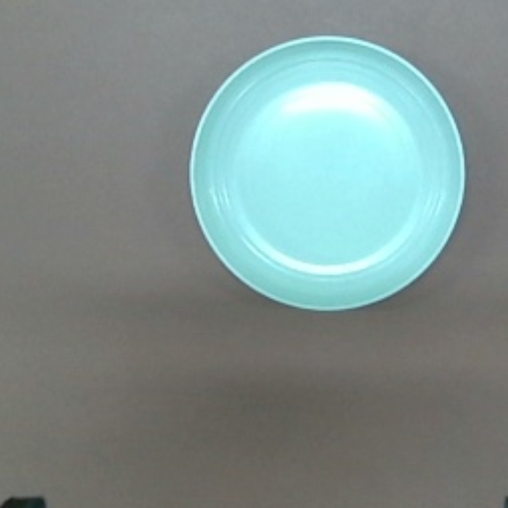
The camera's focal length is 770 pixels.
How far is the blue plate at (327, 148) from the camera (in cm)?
55.8
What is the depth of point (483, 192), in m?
0.583
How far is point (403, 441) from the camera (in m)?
0.607
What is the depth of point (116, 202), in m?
0.584
